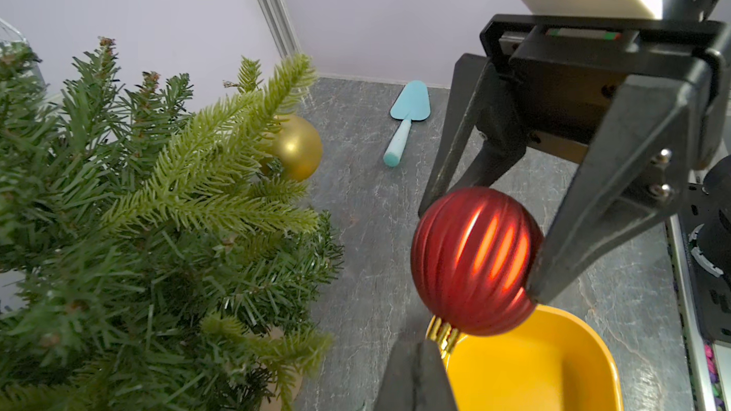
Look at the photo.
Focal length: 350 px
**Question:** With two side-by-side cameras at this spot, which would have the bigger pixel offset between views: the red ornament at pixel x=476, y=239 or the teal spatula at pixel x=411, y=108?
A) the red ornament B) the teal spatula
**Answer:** A

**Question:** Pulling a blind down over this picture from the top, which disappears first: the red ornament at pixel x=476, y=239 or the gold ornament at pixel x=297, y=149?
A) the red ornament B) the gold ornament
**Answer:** B

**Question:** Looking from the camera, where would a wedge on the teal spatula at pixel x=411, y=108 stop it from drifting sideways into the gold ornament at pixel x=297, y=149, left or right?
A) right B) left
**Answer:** B

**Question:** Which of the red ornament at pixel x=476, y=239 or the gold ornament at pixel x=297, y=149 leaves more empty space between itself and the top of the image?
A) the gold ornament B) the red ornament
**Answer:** B

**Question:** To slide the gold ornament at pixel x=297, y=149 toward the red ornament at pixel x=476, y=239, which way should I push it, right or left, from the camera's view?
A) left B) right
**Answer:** B

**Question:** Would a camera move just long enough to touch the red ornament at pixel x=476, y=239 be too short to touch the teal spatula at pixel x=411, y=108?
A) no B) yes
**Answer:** B

